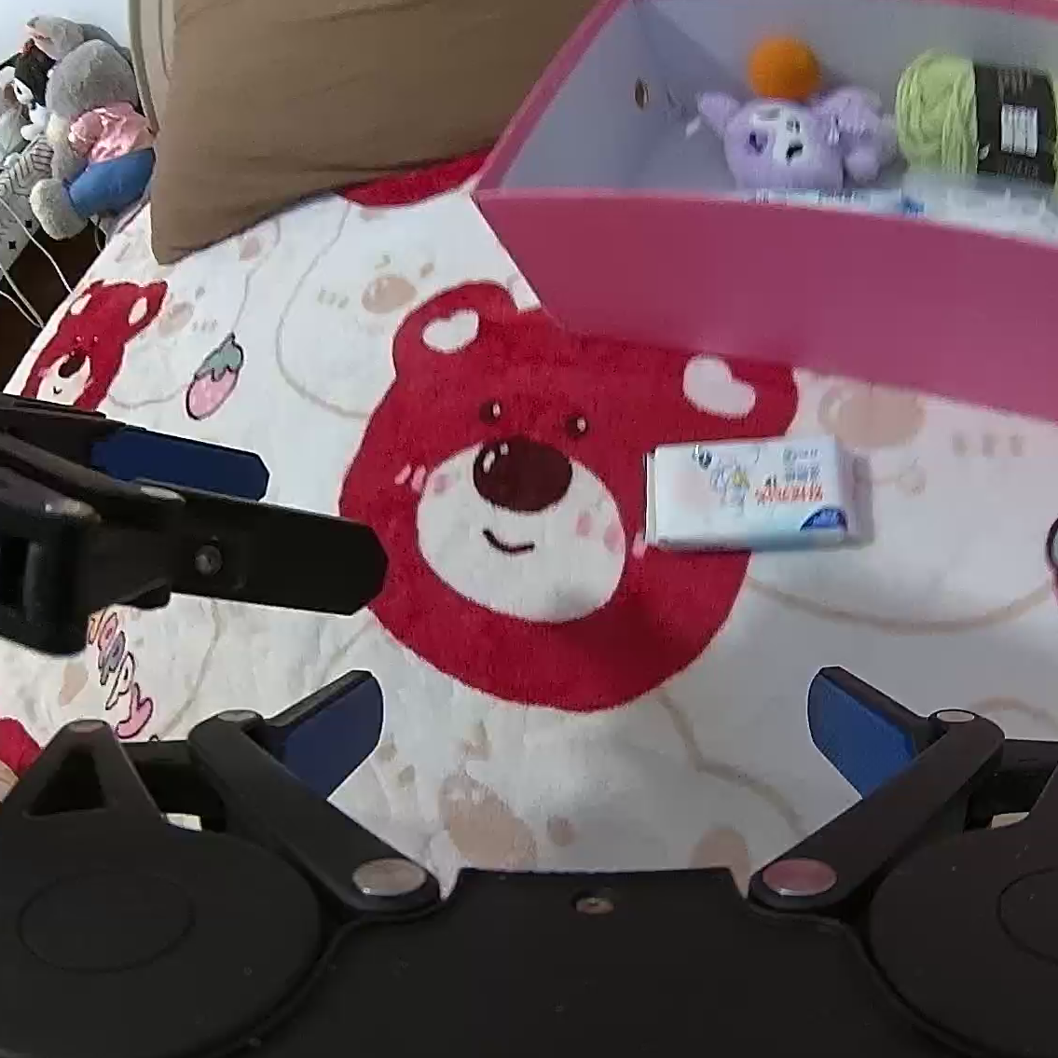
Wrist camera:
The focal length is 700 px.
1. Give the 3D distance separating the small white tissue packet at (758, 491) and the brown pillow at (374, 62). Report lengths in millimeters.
437mm
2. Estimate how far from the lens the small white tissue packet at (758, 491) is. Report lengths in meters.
0.28m
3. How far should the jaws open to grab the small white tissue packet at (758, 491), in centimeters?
5cm
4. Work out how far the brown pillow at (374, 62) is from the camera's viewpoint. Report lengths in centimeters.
43cm
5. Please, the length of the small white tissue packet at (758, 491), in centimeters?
10cm
